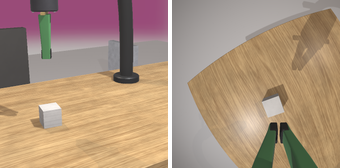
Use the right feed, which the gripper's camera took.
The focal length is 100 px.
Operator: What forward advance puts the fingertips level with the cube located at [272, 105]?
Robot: About 11.4 cm
